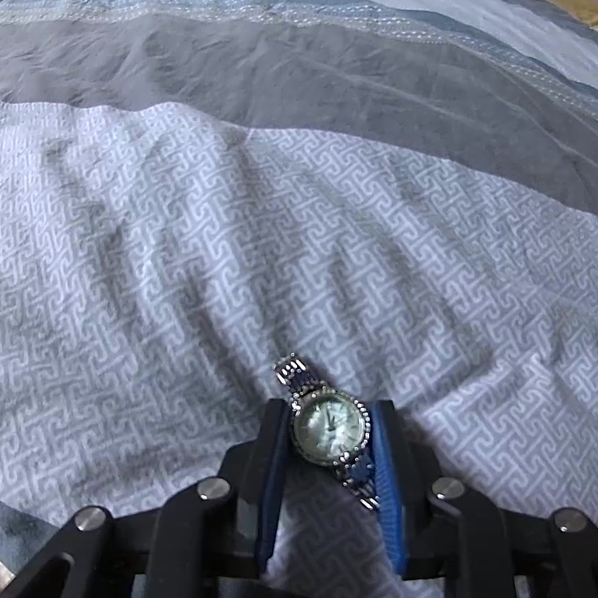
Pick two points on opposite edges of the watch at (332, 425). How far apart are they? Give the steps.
True span ~ 2.2 cm
Opposite edges: (306, 460), (355, 397)
Apparent span = sqrt((355 - 306)**2 + (460 - 397)**2) = 80 px
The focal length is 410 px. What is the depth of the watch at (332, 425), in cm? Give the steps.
Depth = focal length * true span / apparent span = 410 * 2.2 / 80 = 11.3 cm
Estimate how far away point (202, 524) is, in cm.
6.7
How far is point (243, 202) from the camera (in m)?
0.139
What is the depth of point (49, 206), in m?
0.129
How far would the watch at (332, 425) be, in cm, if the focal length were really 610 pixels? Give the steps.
Depth = focal length * true span / apparent span = 610 * 2.2 / 80 = 16.8 cm
